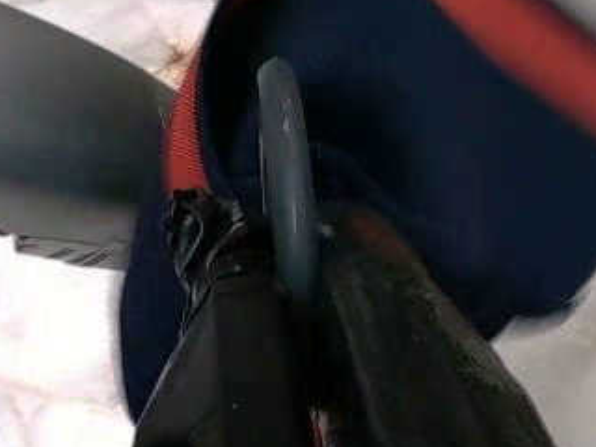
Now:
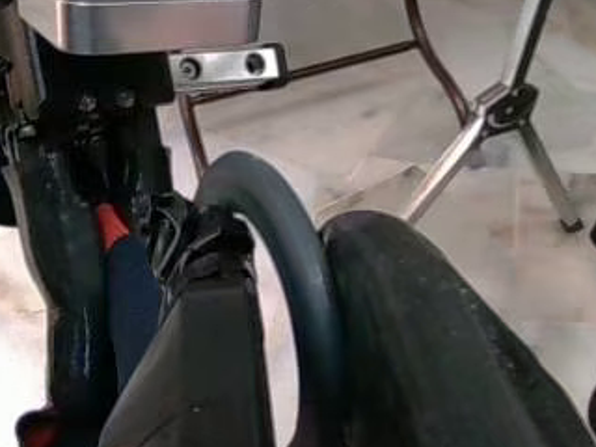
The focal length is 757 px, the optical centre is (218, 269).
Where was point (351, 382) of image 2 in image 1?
on the gripper
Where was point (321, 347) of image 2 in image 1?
on the gripper
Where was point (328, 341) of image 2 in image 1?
on the gripper
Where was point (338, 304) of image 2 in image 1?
on the gripper
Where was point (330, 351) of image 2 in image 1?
on the gripper
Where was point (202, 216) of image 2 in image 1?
on the gripper
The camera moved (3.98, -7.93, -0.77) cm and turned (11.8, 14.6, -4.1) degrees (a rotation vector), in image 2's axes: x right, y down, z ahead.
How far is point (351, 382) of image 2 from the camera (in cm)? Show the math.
Same point in image 1: it moves with the camera, so can't triangulate
Depth by eye ≈ 7.5 cm
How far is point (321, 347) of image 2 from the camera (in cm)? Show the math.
Same point in image 1: it moves with the camera, so can't triangulate
Depth by eye ≈ 7.7 cm
